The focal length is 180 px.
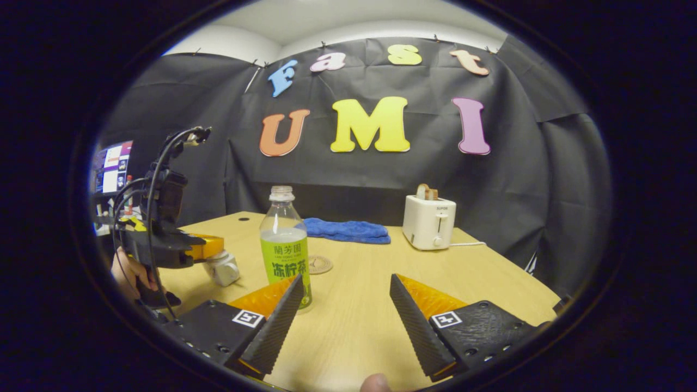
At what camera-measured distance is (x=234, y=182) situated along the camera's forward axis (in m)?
1.01

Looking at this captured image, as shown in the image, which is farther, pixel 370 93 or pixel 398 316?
pixel 370 93

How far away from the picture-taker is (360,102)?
737 mm

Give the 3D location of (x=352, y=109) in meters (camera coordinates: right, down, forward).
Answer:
(0.011, -0.509, 0.747)

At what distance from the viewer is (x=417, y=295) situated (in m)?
0.10

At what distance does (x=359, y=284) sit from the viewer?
308 mm

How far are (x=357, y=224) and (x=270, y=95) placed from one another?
3.768 ft

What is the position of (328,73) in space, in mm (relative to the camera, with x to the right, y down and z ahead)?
(-134, -892, 794)

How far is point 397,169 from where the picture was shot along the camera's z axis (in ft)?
2.26

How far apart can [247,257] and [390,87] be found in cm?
99.1

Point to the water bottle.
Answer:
(285, 245)

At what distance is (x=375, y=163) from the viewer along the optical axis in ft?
2.36

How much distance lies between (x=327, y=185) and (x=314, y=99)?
58.4 centimetres

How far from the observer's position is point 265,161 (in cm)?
90.7

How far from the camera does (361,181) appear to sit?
738mm

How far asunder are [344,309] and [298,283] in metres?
0.16

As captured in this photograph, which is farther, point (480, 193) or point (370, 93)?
point (370, 93)

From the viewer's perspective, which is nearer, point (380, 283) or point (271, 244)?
point (271, 244)
